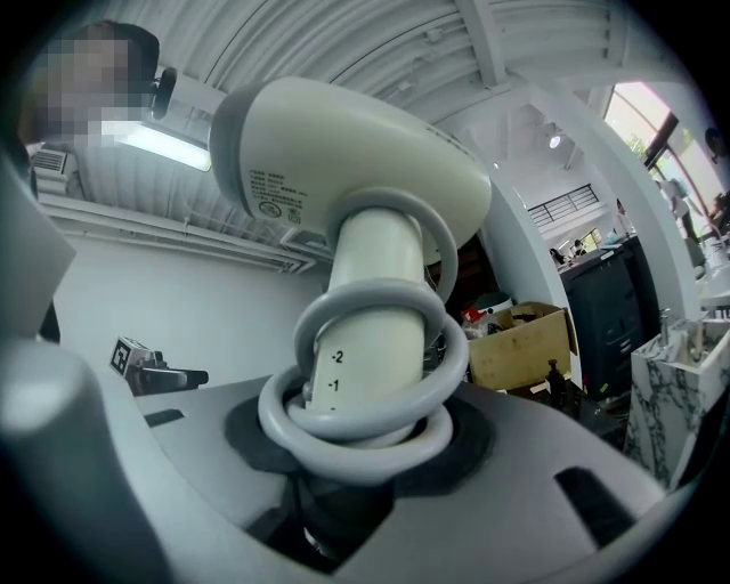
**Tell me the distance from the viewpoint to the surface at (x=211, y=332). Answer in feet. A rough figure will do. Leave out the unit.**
5

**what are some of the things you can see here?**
hair dryer, cardboard box, ceiling light, railing

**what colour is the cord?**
light grey

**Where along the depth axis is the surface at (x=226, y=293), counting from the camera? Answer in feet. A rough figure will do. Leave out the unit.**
6

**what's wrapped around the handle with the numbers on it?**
cord

